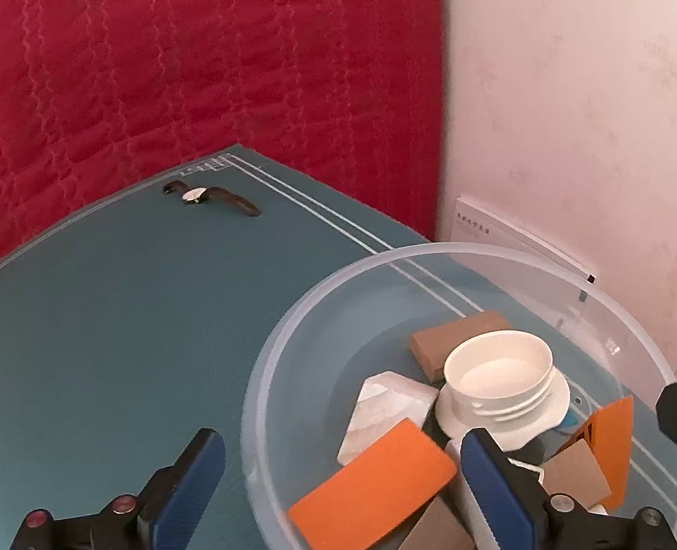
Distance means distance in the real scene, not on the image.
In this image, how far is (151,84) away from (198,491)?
1.846 ft

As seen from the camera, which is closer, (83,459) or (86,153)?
(83,459)

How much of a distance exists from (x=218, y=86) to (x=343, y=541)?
0.602 metres

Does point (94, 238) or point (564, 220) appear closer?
point (94, 238)

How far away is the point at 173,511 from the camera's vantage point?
0.203 feet

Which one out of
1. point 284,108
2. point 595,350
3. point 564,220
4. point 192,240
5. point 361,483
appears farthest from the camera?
point 564,220

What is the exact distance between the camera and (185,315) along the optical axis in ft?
0.754

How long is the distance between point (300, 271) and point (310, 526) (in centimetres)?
18.8

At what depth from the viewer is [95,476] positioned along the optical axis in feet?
0.432

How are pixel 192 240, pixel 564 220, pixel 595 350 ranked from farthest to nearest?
pixel 564 220
pixel 192 240
pixel 595 350

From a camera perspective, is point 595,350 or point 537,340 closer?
point 537,340

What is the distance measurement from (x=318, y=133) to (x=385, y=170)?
197 mm

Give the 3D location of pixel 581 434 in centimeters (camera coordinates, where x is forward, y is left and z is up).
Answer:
(11.6, -10.9, -6.5)

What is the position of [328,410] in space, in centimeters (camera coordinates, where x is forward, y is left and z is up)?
(16.2, 0.5, -6.6)

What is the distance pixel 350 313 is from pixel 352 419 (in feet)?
0.215

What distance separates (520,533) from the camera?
0.055 meters

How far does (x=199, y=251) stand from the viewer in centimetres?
29.5

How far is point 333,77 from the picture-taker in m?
0.590

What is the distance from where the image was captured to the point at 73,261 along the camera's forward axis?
1.019 feet

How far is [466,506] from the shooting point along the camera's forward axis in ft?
0.338

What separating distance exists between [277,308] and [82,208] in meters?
0.440

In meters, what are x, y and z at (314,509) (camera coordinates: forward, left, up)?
(0.102, 0.009, -0.081)

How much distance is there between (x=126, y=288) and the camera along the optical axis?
25.9 cm
